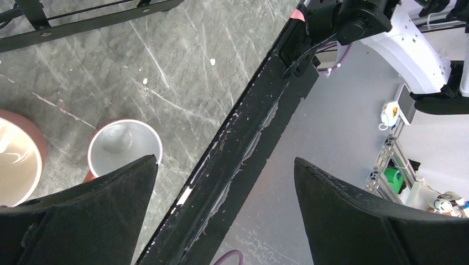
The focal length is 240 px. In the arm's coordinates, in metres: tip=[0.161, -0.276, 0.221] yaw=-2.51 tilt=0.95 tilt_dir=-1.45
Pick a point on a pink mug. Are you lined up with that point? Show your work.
Pink mug: pixel (123, 147)
Spot straight below the gripper: (163, 140)
Error right in the picture ≈ -0.025 m
Error up in the picture ≈ -0.018 m
Picture right, in the arm's axes = (cos(yaw), sin(yaw)) = (cos(-2.51), sin(-2.51)) = (-0.807, -0.590)
Picture up, in the arm's axes = (-sin(yaw), cos(yaw)) = (0.590, -0.807)
Move = error right · picture right + error up · picture up = -0.025 · (-0.807, -0.590) + (-0.018) · (0.590, -0.807) = (0.010, 0.029) m
Goal = tip + move = (0.161, -0.276) + (0.010, 0.029) = (0.171, -0.247) m
Distance to move = √(0.010² + 0.029²) = 0.031 m
Lined up (within 0.02 m)? 0.031 ≥ 0.02, so no
